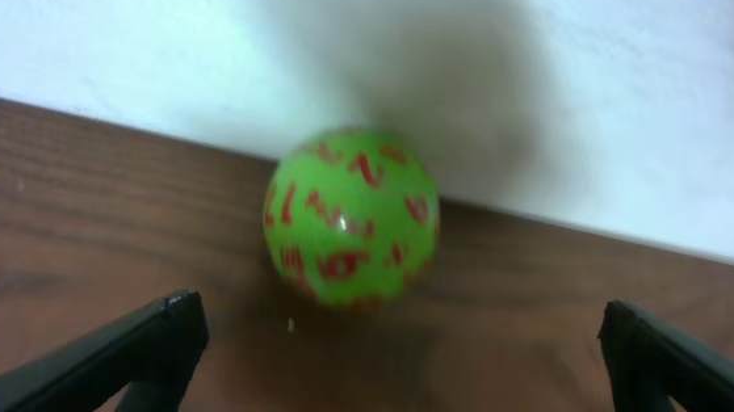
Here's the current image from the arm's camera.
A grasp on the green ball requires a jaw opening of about 61 mm.
